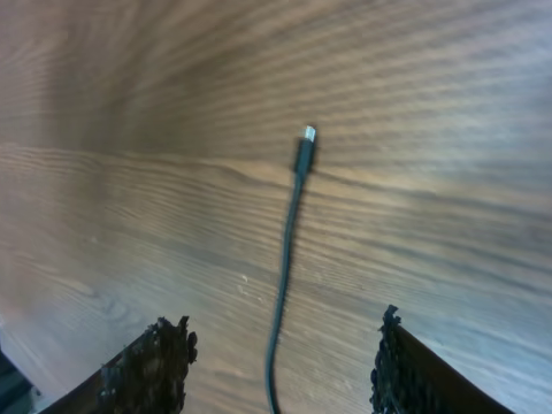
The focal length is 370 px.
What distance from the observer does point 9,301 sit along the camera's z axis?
2.216 feet

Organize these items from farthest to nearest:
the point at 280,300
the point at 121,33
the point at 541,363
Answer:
the point at 121,33, the point at 280,300, the point at 541,363

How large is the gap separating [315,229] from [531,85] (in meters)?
0.13

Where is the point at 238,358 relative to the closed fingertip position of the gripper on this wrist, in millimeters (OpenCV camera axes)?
(-31, 85, 199)

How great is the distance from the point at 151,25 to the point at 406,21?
206 millimetres

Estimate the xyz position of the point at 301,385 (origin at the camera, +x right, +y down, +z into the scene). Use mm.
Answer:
(18, 123, 256)

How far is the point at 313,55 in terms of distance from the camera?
0.21 metres

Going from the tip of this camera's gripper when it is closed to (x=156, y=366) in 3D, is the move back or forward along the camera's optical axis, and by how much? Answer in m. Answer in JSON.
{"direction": "back", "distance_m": 0.021}

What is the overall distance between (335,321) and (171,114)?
0.644ft

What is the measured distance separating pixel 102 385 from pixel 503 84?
17.4 cm

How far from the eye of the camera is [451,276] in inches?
7.09

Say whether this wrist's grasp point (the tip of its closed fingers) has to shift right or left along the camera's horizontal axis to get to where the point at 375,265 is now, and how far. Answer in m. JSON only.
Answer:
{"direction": "right", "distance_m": 0.053}

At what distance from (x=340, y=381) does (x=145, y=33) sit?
294mm

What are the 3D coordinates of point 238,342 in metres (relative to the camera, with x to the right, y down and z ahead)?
(-0.029, 0.104, 0.289)

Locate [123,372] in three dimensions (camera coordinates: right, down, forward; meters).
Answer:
(-0.027, 0.029, 0.066)

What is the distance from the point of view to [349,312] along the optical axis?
221 millimetres

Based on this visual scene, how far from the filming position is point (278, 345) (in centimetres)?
26.3

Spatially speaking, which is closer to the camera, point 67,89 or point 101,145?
point 101,145

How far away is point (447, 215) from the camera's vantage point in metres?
0.18

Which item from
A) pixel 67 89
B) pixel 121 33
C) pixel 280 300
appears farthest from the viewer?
pixel 67 89

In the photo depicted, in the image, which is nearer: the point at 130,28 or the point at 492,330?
the point at 492,330

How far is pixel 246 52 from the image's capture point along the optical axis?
23.6cm

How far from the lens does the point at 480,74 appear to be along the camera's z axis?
0.16 meters

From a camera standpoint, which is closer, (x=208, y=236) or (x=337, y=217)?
(x=337, y=217)

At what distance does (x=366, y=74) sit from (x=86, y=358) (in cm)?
49.5

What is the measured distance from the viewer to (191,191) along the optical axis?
0.29 m

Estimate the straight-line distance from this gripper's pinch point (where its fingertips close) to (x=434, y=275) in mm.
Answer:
119
